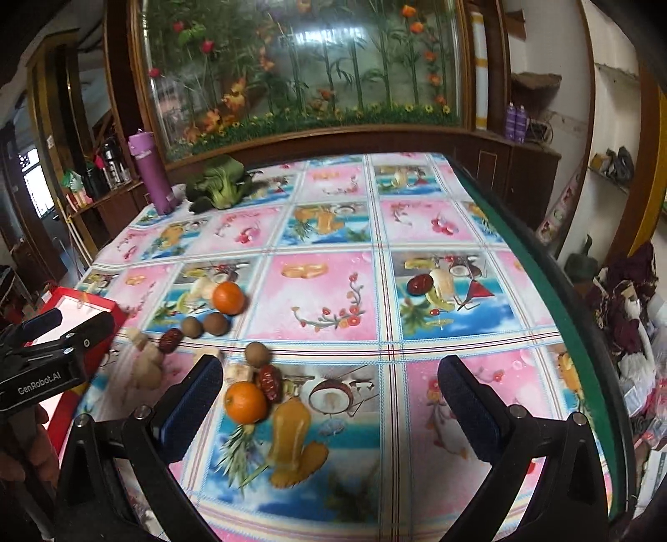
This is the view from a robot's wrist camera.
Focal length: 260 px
Of the spot at pixel <484, 194> and the spot at pixel <240, 427>, which lies nearer to the camera? Format: JSON
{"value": "spot at pixel <240, 427>"}
How far is it from the spot at pixel <484, 194> over to the spot at pixel <347, 383>, in cm? Format: JSON
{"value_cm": 41.0}
what is distance of the spot at pixel <223, 164> to the camera
Answer in cm. Format: JSON
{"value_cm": 42.8}
How far from the spot at pixel <208, 247> is the spot at pixel <416, 104>, in cm? Format: JSON
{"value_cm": 126.6}
how far is the spot at pixel <501, 221> from the spot at pixel <240, 427> in real life
Answer in cm. Format: JSON
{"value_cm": 42.7}
Let me know how far beyond the spot at pixel <347, 383> the spot at pixel <416, 104> sits along the viewing direction. Answer in cm. Format: JSON
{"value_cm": 85.2}
what depth is the spot at pixel <208, 247> at
Answer in cm. Format: JSON
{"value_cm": 35.5}
